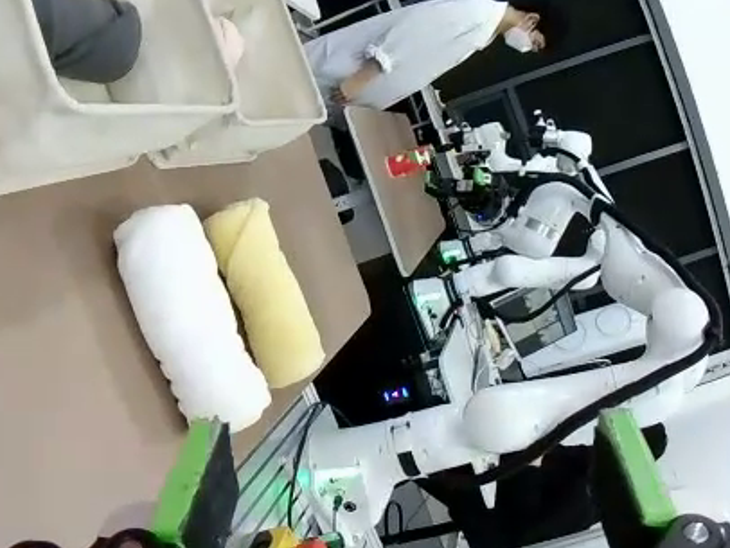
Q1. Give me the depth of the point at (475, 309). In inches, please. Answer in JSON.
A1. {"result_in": 104.9}

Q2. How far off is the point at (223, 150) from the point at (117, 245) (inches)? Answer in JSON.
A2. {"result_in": 9.1}

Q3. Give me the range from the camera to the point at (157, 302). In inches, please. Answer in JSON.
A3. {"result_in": 21.2}

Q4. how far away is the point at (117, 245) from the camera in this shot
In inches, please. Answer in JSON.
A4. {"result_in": 21.4}

